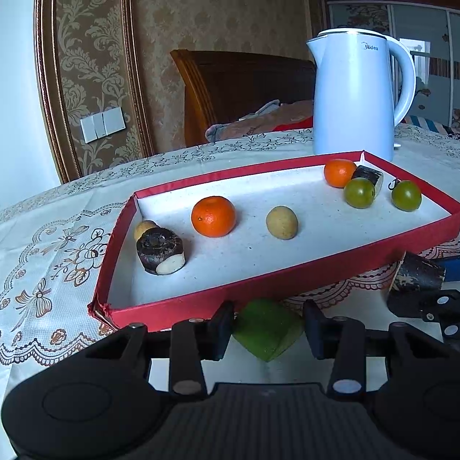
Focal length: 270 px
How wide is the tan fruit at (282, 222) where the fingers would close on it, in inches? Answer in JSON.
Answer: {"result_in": 1.1}
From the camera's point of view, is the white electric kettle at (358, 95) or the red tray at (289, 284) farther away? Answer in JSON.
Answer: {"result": "white electric kettle"}
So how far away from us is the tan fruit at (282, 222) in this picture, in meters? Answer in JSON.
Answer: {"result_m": 0.235}
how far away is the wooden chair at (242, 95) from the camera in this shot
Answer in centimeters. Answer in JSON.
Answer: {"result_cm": 129.4}
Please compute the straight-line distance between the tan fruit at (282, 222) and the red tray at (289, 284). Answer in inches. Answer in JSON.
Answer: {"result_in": 2.9}
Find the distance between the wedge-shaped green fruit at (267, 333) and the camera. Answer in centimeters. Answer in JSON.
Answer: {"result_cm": 13.2}
